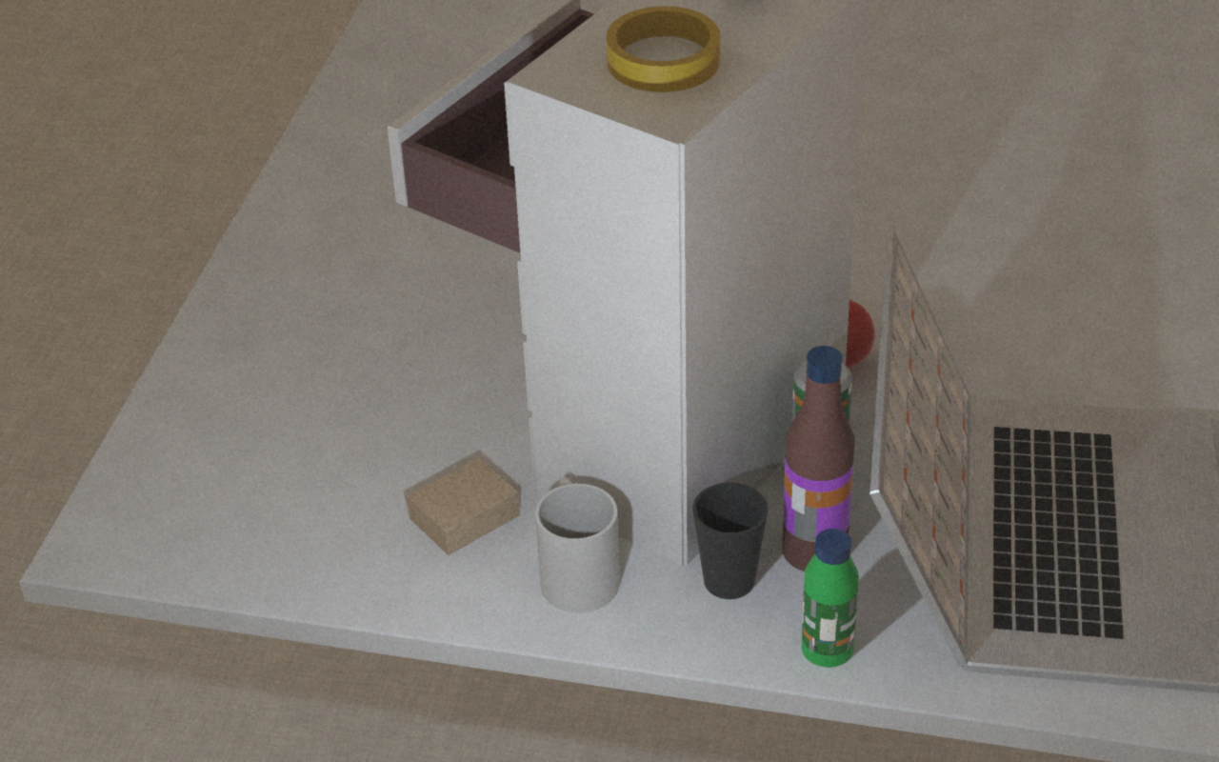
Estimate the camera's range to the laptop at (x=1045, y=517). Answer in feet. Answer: 6.3 feet
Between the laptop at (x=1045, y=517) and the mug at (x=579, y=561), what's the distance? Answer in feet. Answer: 1.4 feet
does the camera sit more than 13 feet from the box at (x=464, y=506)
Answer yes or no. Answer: No
